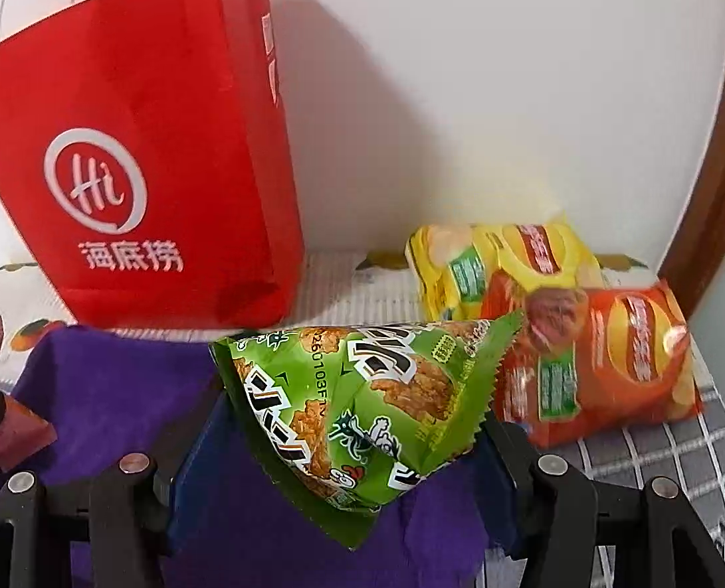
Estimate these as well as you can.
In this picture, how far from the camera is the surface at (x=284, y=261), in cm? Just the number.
31.4
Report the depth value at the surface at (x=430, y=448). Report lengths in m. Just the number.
0.073
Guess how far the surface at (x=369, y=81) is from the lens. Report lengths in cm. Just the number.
30.0
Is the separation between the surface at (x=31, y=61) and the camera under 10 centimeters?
no
